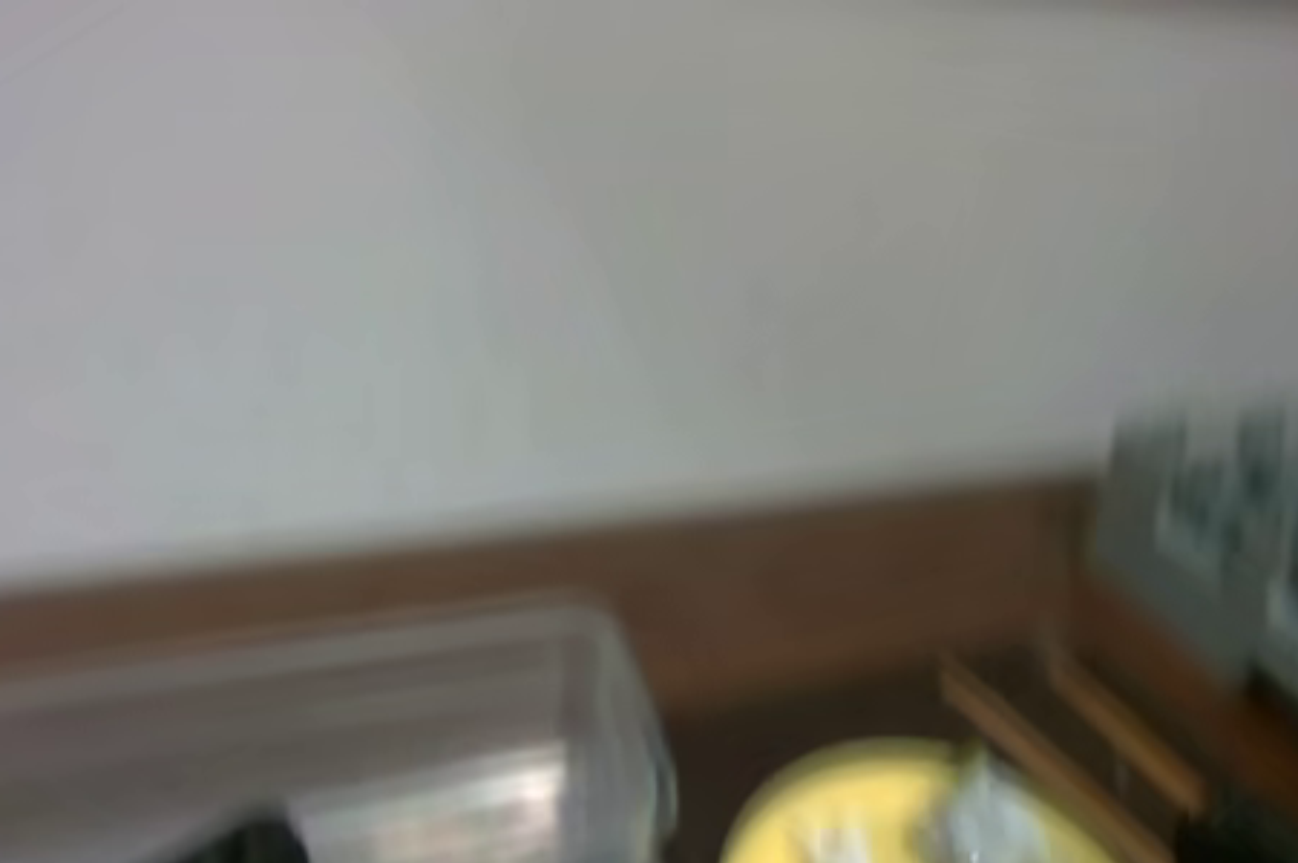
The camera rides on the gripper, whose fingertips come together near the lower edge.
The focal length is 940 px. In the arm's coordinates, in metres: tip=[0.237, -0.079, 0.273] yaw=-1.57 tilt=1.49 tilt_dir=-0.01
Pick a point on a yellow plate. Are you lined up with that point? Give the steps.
Yellow plate: pixel (873, 781)
Going straight down, the gripper lands: below the image
Gap right in the image ≈ 0.094 m
Gap up in the image ≈ 0.263 m
Image right, in the arm's axes = (cos(yaw), sin(yaw)) = (cos(-1.57), sin(-1.57)) = (0.001, -1.000)
Image up, in the arm's axes = (-sin(yaw), cos(yaw)) = (1.000, 0.001)
Move = gap right × image right + gap up × image up = 0.094 × (0.001, -1.000) + 0.263 × (1.000, 0.001) = (0.263, -0.094) m
Goal = tip + move = (0.237, -0.079) + (0.263, -0.094) = (0.500, -0.173) m
Distance to move = √(0.263² + (-0.094)²) = 0.279 m
Lined up (within 0.02 m)? 0.279 ≥ 0.02, so no
